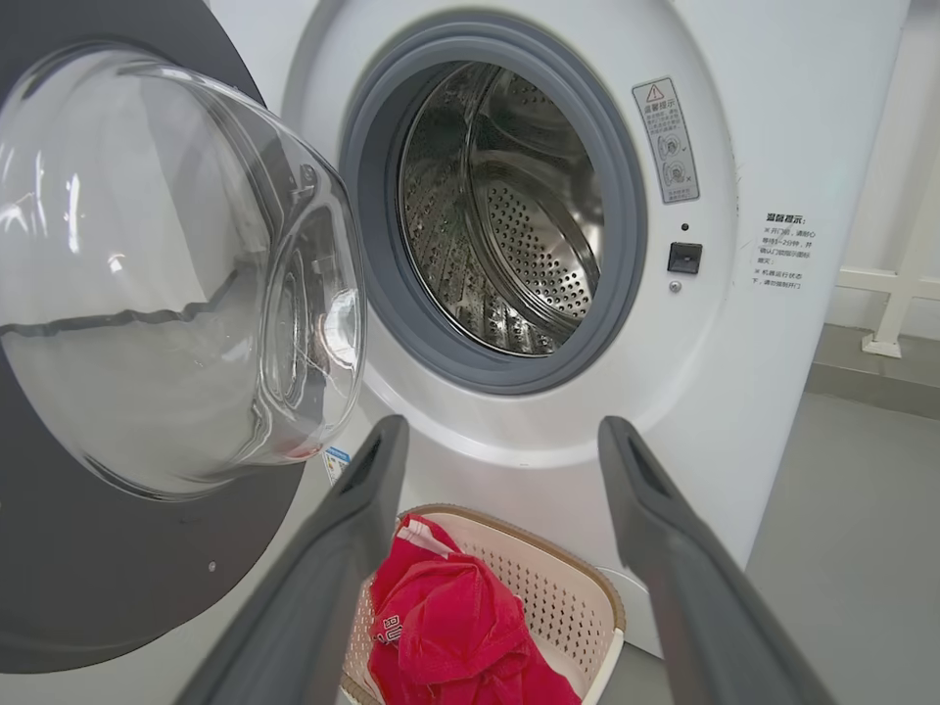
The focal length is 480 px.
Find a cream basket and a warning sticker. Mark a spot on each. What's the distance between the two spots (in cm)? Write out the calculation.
Cream basket: at (573, 608), depth ≈ 50.5 cm
Warning sticker: at (656, 94), depth ≈ 31.9 cm
Difference in the image plane ≈ 44.9 cm
Depth difference = 50.5 - 31.9 = 18.6 cm
Distance = √(difference in the image plane² + depth difference²) = √(44.9² + 18.6²) = 48.6 cm
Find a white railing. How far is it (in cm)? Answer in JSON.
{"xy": [904, 282], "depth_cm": 90.7}
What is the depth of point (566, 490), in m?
0.483
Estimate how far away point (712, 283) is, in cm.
34.6
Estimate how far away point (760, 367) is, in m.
0.336
